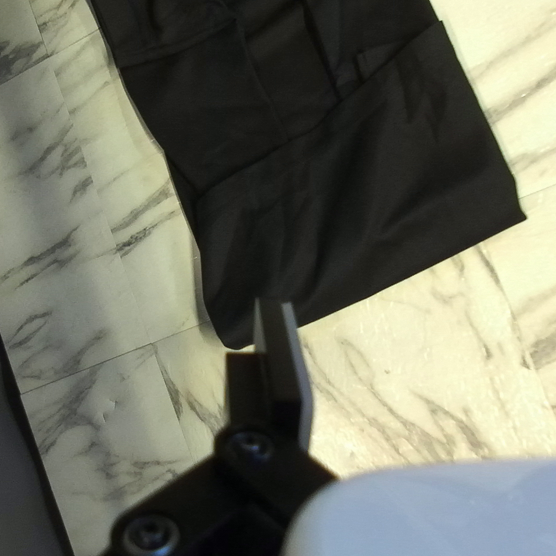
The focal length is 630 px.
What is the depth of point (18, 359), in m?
0.652
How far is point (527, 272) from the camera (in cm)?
50.9
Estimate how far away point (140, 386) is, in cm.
61.2
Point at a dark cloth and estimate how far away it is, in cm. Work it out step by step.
Position in the image: (302, 96)
Endpoints: (171, 172), (458, 64)
Span in pixels = sqrt((458 - 171)^2 + (172 - 64)^2) = 307 px
Actual span ≈ 25.9 cm
Distance from the camera = focal length * actual span / span in pixels = 630 * 25.9 / 307 = 53.1 cm
